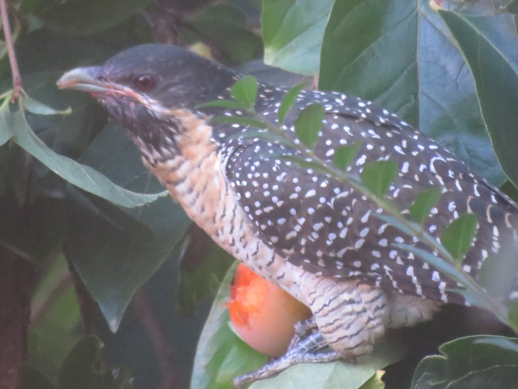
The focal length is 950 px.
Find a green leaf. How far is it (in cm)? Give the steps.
Location: (118, 230)
Edges: (115, 330), (122, 134)
Size in the image = √((122 - 115)² + (330 - 134)²) = 196 px
Physical size ≈ 9.6 cm
Distance = focal length · physical size / size in the image = 950 · 9.6 / 196 = 46.5 cm
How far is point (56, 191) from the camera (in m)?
0.470
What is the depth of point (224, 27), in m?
0.577
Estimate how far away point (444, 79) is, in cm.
45.8
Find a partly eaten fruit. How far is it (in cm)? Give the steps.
Location: (263, 313)
Edges: (235, 273), (287, 349)
Size in the image = √((287 - 235)² + (349 - 273)²) = 92 px
Physical size ≈ 4.3 cm
Distance = focal length · physical size / size in the image = 950 · 4.3 / 92 = 44.4 cm
